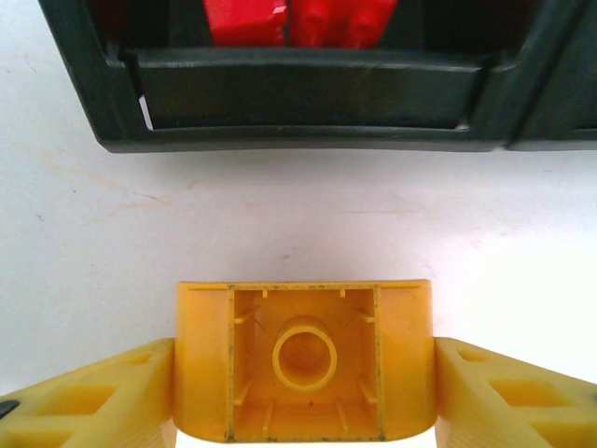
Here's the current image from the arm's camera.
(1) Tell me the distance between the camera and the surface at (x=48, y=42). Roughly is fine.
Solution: Depth: 0.13 meters.
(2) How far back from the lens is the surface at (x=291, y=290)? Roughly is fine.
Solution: The camera is 0.10 meters from the surface at (x=291, y=290).
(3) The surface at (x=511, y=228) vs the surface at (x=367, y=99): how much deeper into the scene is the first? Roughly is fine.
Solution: About 0.04 meters.
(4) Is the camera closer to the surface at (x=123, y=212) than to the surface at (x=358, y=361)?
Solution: Nope.
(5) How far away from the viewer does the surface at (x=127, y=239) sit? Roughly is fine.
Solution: Roughly 0.13 meters from the viewpoint.
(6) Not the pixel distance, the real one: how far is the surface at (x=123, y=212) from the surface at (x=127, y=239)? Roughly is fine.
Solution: They're about 0.01 meters apart.
